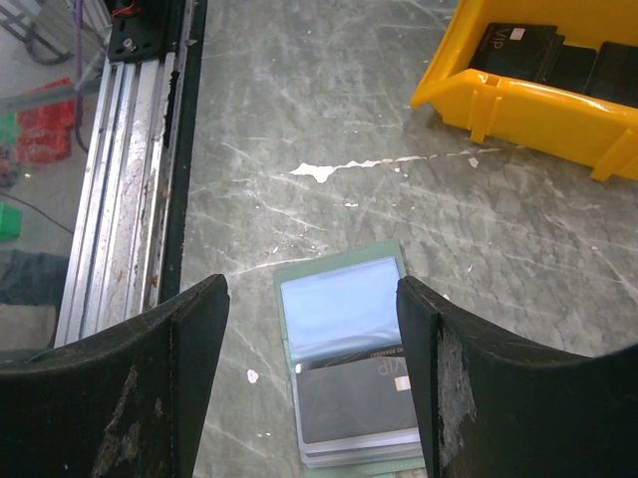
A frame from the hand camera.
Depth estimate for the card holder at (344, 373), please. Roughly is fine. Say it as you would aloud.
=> two hundred seventy-four millimetres
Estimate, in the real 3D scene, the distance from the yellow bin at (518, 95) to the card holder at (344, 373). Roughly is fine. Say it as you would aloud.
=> two hundred fourteen millimetres
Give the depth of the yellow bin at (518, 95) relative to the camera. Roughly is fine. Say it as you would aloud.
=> two hundred thirty-seven millimetres
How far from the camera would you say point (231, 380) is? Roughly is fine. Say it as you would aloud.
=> three hundred ten millimetres
